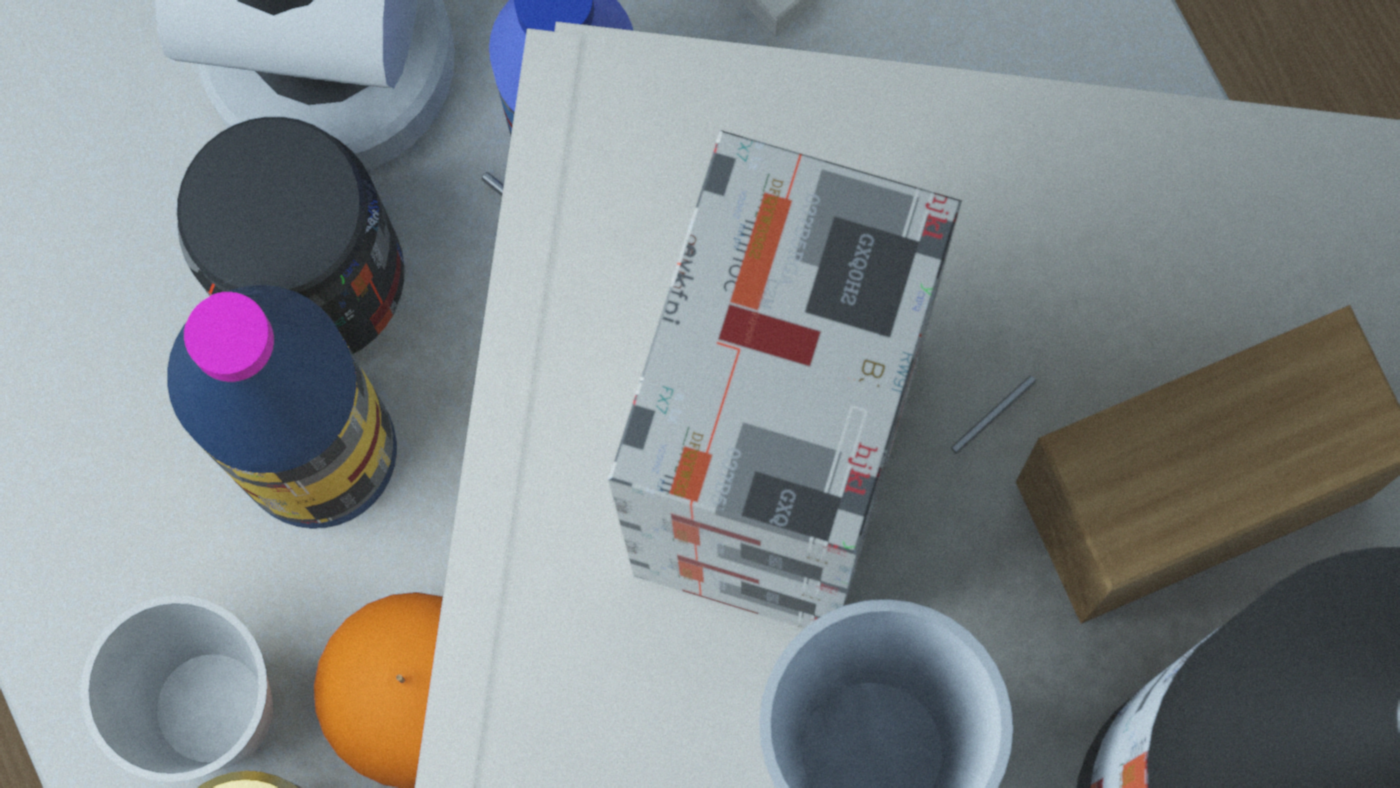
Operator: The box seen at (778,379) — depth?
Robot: ~69.5 cm
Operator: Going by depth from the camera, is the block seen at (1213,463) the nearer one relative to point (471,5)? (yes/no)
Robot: yes
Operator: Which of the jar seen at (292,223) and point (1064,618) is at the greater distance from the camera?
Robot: the jar seen at (292,223)
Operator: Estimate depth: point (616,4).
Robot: ~112.4 cm
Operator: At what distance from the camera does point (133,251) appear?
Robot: ~124.5 cm
